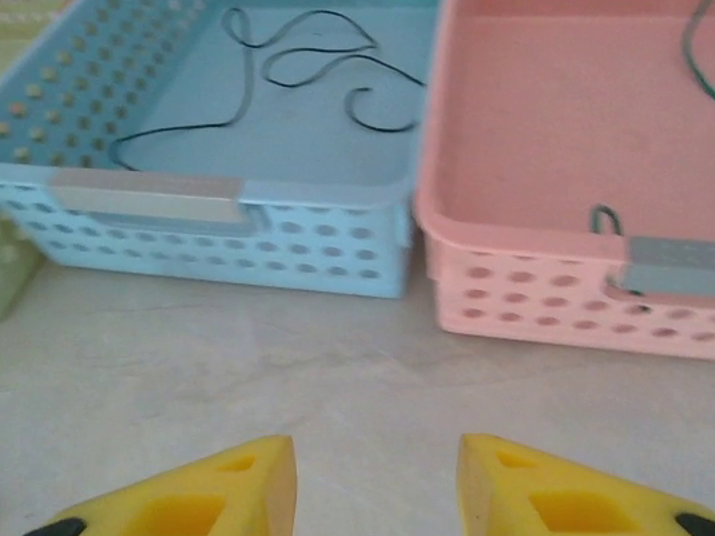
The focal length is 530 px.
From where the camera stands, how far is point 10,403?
9.63 inches

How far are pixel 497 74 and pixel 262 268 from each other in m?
0.207

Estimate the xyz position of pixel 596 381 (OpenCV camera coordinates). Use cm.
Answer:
(10.0, 4.7, 21.7)

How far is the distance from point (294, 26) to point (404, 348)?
28.8cm

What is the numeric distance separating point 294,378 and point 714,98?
11.37 inches

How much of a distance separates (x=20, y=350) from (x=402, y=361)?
18.9 centimetres

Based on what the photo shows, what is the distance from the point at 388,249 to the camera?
214mm

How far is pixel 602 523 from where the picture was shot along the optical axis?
0.224ft

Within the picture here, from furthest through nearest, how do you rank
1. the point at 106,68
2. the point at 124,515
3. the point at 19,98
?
the point at 106,68 → the point at 19,98 → the point at 124,515

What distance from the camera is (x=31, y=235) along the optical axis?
0.263 metres

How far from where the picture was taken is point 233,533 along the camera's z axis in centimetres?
6.1

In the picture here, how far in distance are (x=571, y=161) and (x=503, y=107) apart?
0.193 feet

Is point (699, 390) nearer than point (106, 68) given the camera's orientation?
Yes

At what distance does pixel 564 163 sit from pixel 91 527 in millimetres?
281

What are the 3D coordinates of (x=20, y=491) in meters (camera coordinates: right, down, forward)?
(-0.140, 0.093, 0.219)

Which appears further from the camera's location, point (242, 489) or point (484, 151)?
point (484, 151)

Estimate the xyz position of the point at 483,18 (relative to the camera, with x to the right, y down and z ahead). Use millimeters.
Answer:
(92, -183, 378)

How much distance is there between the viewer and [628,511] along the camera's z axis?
0.063 meters

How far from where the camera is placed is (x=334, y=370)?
23.4cm

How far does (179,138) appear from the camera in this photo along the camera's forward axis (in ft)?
1.110

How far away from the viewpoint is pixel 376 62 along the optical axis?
0.356 metres

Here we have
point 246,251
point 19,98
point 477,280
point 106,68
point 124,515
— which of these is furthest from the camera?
point 106,68
